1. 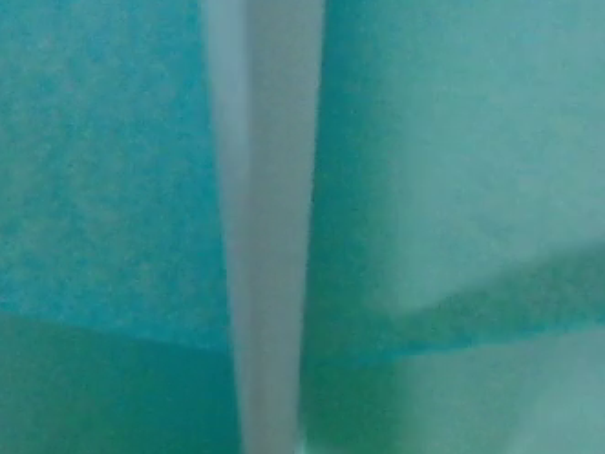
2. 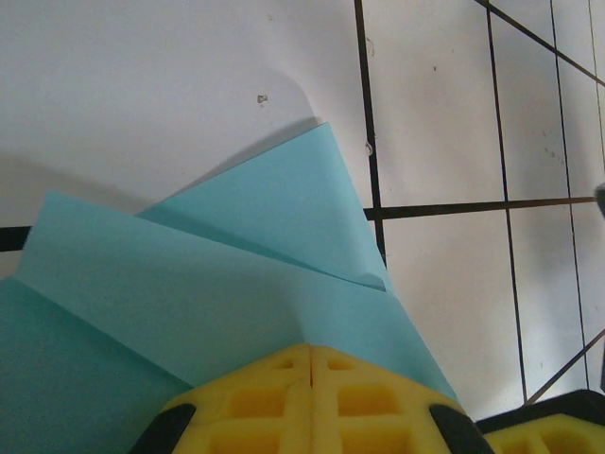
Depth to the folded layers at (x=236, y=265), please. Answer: 3.4 in
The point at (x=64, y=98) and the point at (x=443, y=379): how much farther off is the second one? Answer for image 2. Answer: 2.7 in
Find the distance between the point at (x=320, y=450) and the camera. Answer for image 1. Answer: 3.7 in
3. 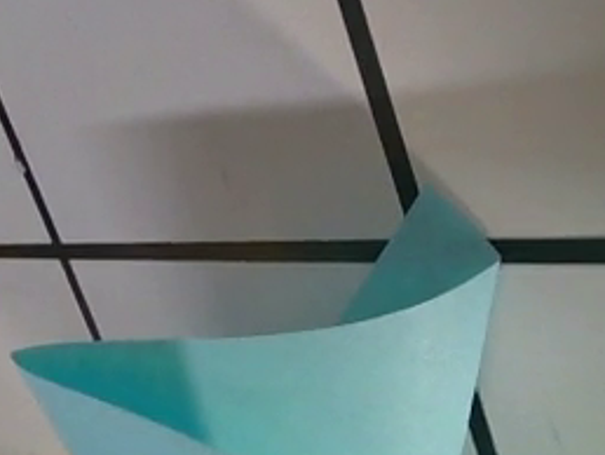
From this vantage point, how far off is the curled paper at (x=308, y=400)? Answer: 4.9 in
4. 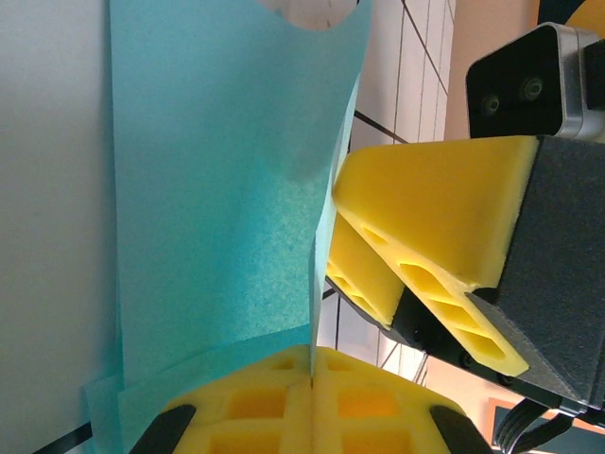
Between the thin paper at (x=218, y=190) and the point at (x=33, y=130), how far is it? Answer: 2.1 in
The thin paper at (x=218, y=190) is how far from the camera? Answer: 4.5 in
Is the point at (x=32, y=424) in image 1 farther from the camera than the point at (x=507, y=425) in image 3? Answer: No
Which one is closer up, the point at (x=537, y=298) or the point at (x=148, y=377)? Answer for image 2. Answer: The point at (x=148, y=377)
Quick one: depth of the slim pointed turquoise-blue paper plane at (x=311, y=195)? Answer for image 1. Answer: 3.4 in
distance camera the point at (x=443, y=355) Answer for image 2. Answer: 5.5 in
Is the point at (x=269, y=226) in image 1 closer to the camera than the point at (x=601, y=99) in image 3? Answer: Yes
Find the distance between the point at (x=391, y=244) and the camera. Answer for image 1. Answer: 3.4 in
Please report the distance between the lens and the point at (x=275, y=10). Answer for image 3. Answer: 5.3 in
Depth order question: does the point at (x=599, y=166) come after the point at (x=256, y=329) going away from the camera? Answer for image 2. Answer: Yes
